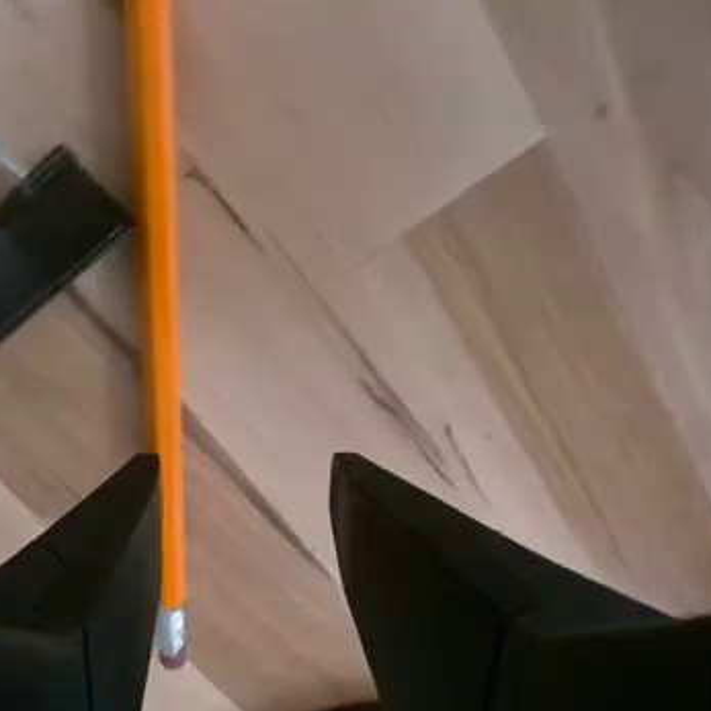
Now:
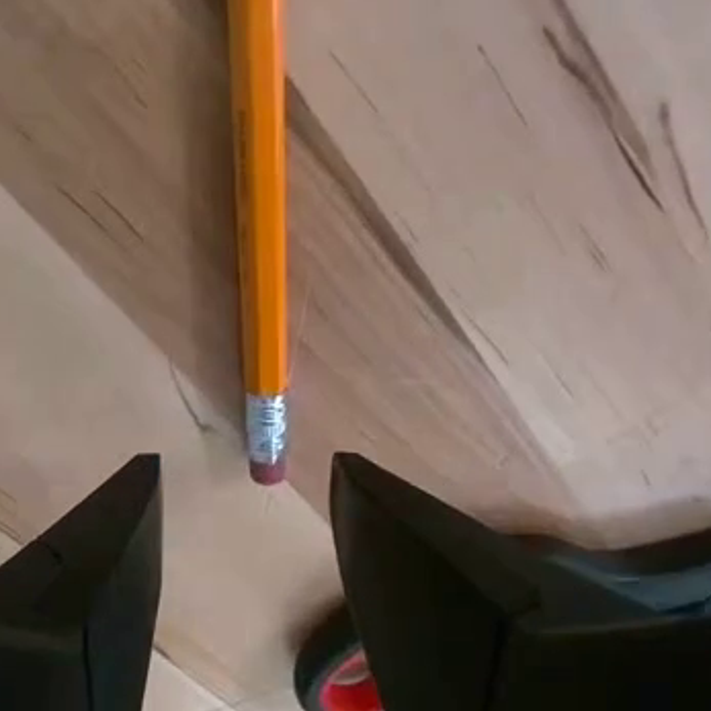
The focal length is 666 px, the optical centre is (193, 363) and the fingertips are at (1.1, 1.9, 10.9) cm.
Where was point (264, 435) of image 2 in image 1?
[169, 638]
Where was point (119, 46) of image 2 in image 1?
[69, 383]
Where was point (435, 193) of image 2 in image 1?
[292, 476]
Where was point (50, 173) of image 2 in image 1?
[18, 457]
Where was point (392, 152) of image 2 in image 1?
[260, 450]
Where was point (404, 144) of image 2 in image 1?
[268, 446]
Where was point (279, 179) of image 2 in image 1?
[177, 461]
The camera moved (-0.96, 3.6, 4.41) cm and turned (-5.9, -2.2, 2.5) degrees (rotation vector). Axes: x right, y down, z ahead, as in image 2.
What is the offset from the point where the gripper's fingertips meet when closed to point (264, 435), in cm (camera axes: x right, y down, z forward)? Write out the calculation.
Same point in image 1: (169, 638)
Lens distortion: small
Corrected for the turn = (169, 638) rotated by (5.9, 2.2, -2.5) degrees = (205, 561)
Parallax in y = 561 - 435 = 126 px
Pixels from centre = 561 - 363 = 198 px
Depth = (focal length * move down - pixels from centre * move ahead) / parallax = (666 * 3.6 - 198 * 4.41) / 126 = (2397.6 - 873.18) / 126 = 1524.42 / 126 = 12.1 cm
Right of the camera = (x - centre x) * depth / focal length = (264 - 193) * 12.1 / 666 = 1.3 cm
Down from the camera = (y - centre y) * depth / focal length = (435 - 363) * 12.1 / 666 = 1.3 cm
From the fingertips = (right, down, depth) - fingertips = (1.3, 1.3, 12.1) - (1.1, 1.9, 10.9) = (0.2, -0.6, 1.2) cm
Between the fingers? maybe
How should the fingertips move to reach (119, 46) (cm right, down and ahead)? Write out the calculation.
Same point in image 1: (69, 383)
Lens distortion: small
Corrected for the turn = (69, 383) rotated by (5.9, 2.2, -2.5) degrees = (95, 319)
Parallax in y = 319 - 46 = 273 px
Pixels from centre = 319 - 363 = -44 px
Depth = (focal length * move down - pixels from centre * move ahead) / parallax = (666 * 3.6 - (-44) * 4.41) / 273 = (2397.6 - (-194.04)) / 273 = 2591.64 / 273 = 9.5 cm
Right of the camera = (x - centre x) * depth / focal length = (119 - 193) * 9.5 / 666 = -1.1 cm
Down from the camera = (y - centre y) * depth / focal length = (46 - 363) * 9.5 / 666 = -4.5 cm
From the fingertips = (right, down, depth) - fingertips = (-1.1, -4.5, 9.5) - (1.1, 1.9, 10.9) = (-2.2, -6.4, -1.4) cm
Between the fingers? no
